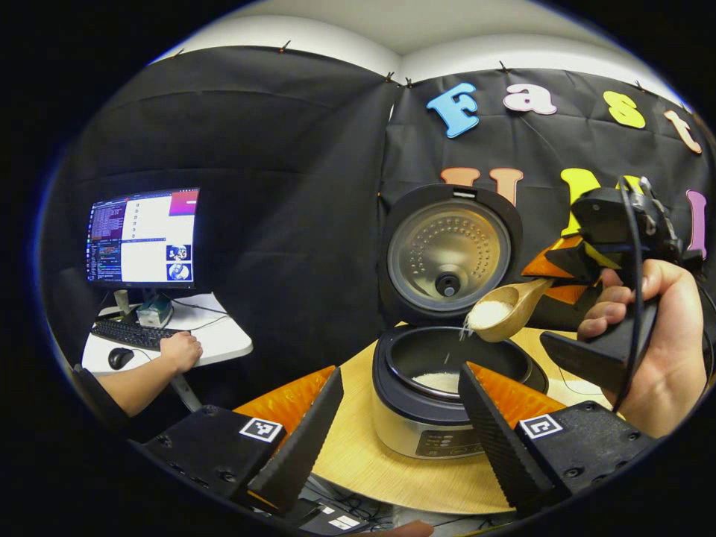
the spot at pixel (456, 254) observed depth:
33.5cm
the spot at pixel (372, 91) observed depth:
85.8cm
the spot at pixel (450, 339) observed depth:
33.6cm
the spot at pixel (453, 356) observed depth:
33.9cm
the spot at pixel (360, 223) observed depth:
97.2cm
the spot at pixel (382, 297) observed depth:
36.2cm
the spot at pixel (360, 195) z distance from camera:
95.3cm
